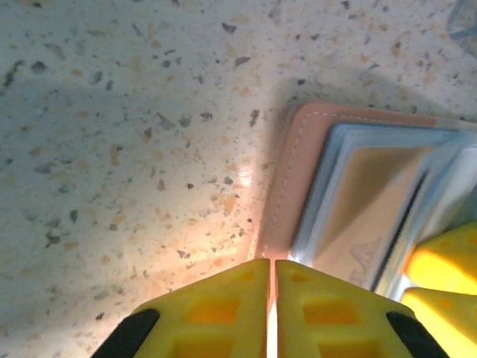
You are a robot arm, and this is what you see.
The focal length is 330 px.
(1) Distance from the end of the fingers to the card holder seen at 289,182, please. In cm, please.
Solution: It's 2.8 centimeters.
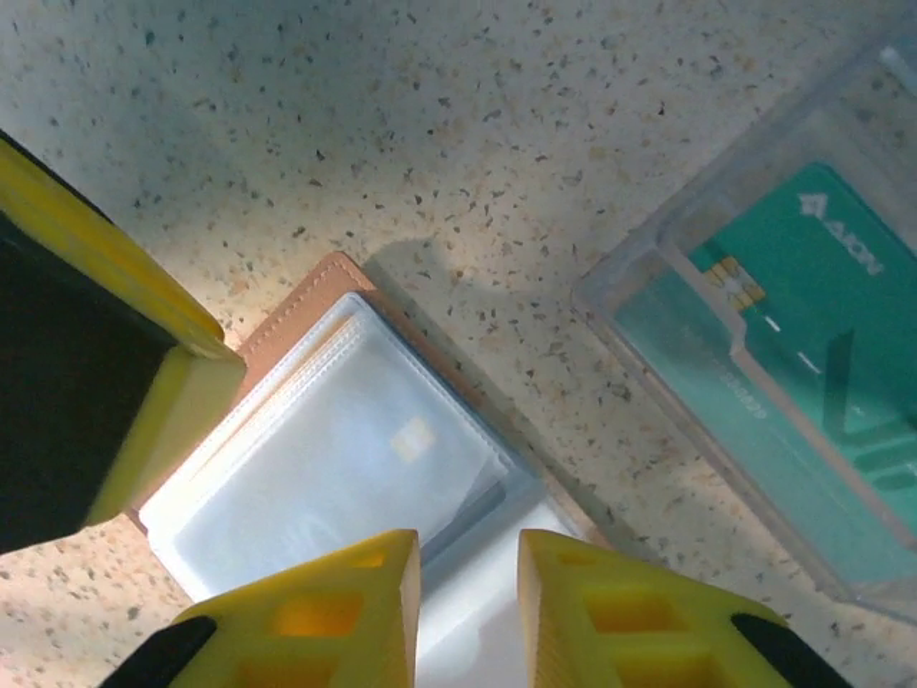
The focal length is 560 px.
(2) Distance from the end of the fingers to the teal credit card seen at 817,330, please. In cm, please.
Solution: It's 8.0 centimeters.
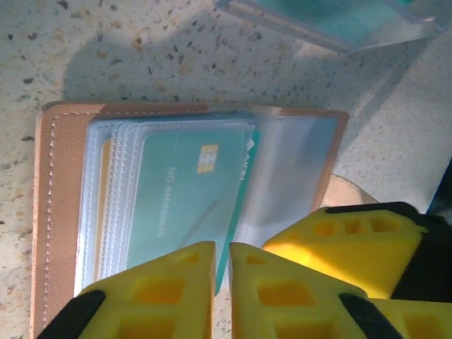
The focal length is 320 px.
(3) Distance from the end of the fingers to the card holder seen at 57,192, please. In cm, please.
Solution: It's 5.1 centimeters.
